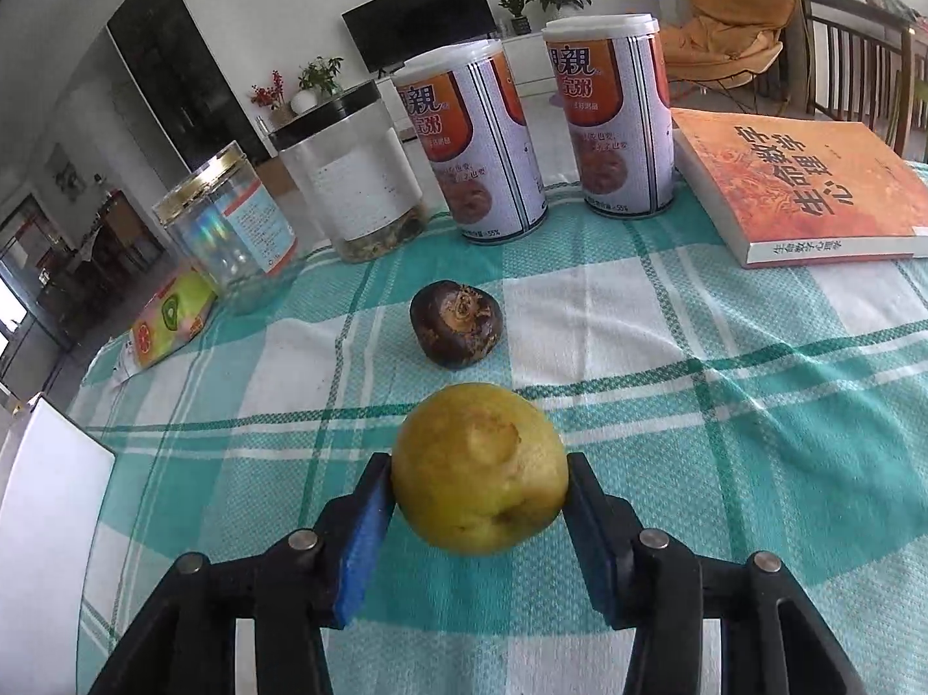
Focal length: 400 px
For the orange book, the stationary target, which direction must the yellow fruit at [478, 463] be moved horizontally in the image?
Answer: Right
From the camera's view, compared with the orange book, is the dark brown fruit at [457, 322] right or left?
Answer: Left
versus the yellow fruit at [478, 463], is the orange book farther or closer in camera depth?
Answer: Farther
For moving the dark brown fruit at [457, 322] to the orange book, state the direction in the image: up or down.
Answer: Up
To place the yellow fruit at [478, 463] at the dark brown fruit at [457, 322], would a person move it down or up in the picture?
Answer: Up
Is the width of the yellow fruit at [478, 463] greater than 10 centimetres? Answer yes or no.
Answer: No
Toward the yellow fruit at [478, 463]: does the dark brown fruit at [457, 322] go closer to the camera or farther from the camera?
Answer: Closer
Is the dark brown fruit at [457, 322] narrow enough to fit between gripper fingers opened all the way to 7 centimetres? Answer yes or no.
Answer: Yes
